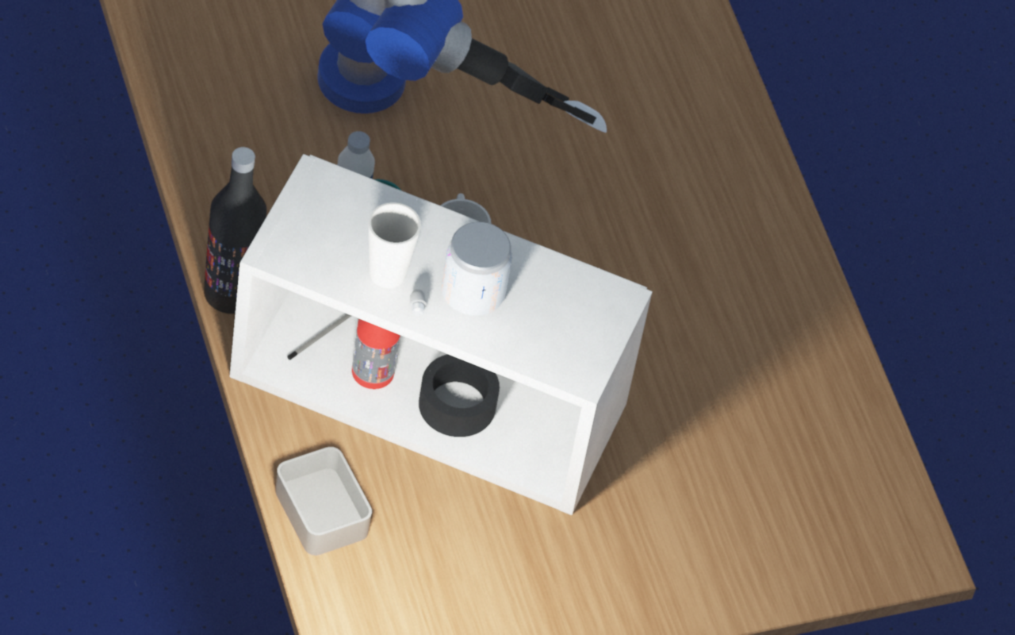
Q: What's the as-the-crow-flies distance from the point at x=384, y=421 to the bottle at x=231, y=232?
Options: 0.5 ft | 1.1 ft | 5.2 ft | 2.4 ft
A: 1.1 ft
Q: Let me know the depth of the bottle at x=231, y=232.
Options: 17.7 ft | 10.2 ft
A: 17.7 ft
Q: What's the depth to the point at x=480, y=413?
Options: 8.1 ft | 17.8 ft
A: 17.8 ft
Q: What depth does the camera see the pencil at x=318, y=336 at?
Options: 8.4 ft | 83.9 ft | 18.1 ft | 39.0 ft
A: 18.1 ft
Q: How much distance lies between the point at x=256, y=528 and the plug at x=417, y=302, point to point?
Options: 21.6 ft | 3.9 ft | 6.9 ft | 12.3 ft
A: 3.9 ft
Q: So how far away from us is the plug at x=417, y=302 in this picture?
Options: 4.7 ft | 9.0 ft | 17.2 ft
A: 17.2 ft
